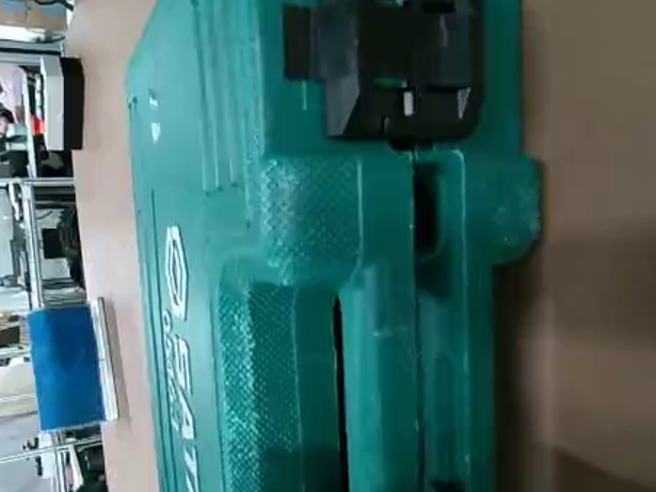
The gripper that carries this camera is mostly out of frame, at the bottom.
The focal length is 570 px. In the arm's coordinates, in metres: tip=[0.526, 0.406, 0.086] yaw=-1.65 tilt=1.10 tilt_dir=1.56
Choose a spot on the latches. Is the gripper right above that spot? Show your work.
Latches: pixel (399, 37)
Spot straight below the gripper: (504, 424)
Gap right in the picture ≈ 0.011 m (as if seen from straight overhead; perspective puts the point's pixel left of the landing spot)
Gap up in the picture ≈ 0.117 m
Picture right, in the arm's axes = (cos(yaw), sin(yaw)) = (cos(-1.65), sin(-1.65)) = (-0.079, -0.997)
Picture up, in the arm's axes = (-sin(yaw), cos(yaw)) = (0.997, -0.079)
Move = gap right · picture right + gap up · picture up = 0.011 · (-0.079, -0.997) + 0.117 · (0.997, -0.079) = (0.116, -0.020) m
Target = tip + move = (0.526, 0.406) + (0.116, -0.020) = (0.642, 0.386) m
Distance to move = √(0.116² + (-0.020)²) = 0.118 m
Lined up (within 0.02 m)? 0.118 ≥ 0.02, so no
